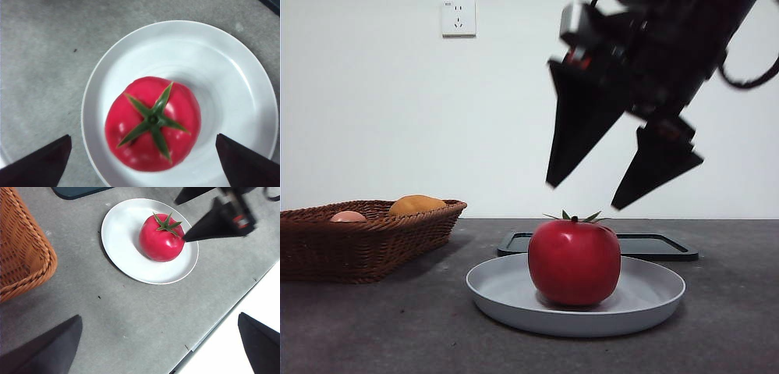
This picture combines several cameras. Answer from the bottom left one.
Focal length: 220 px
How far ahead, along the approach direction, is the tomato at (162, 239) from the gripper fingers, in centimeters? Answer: 25.8
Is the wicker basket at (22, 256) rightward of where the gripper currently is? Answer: no
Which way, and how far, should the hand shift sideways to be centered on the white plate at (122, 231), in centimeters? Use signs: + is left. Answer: 7.1
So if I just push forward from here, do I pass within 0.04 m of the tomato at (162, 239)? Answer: yes
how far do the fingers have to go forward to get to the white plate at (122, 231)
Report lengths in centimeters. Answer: 30.7
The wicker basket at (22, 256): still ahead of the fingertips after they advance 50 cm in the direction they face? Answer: no
